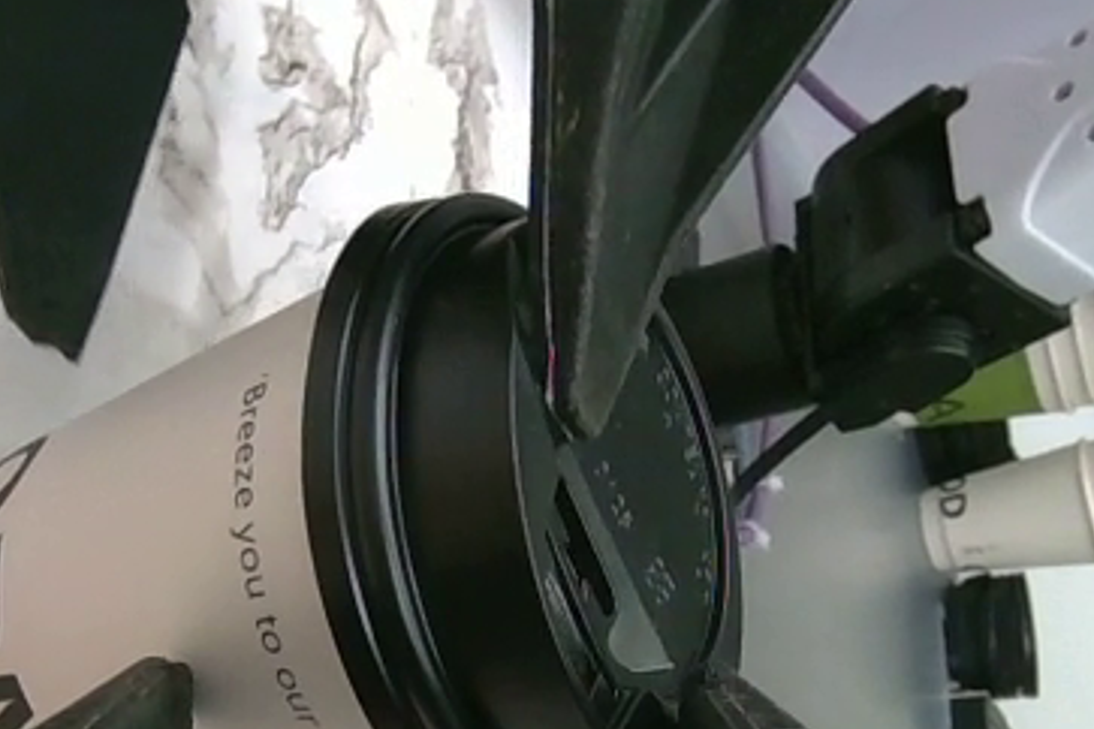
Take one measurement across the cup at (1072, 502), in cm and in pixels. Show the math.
Physical size ~ 7.9 cm
Edges: (1064, 446), (1082, 562)
Size in pixels = sqrt((1082 - 1064)**2 + (562 - 446)**2) = 117 px
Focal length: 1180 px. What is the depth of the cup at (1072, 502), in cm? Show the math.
Distance from the camera = focal length * physical size / size in pixels = 1180 * 7.9 / 117 = 79.7 cm
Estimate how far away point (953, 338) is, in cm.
37.1
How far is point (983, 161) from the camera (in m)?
0.352
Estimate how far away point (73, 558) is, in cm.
16.1
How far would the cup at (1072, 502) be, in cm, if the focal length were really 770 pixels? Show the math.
Distance from the camera = focal length * physical size / size in pixels = 770 * 7.9 / 117 = 52.0 cm
